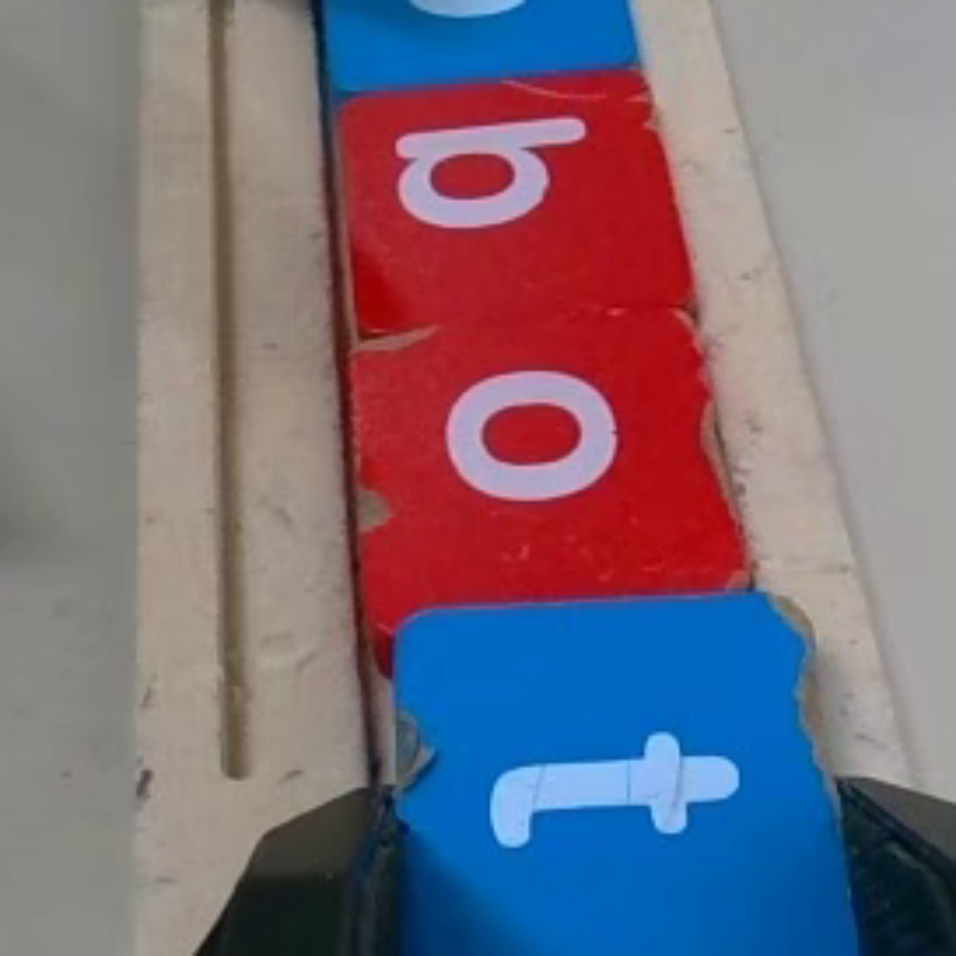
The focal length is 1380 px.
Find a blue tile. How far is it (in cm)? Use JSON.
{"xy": [621, 800], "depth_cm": 9.2}
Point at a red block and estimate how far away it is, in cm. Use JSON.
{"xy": [537, 460], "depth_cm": 11.4}
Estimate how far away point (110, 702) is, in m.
0.12
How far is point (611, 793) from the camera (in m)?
0.09
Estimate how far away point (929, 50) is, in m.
0.15
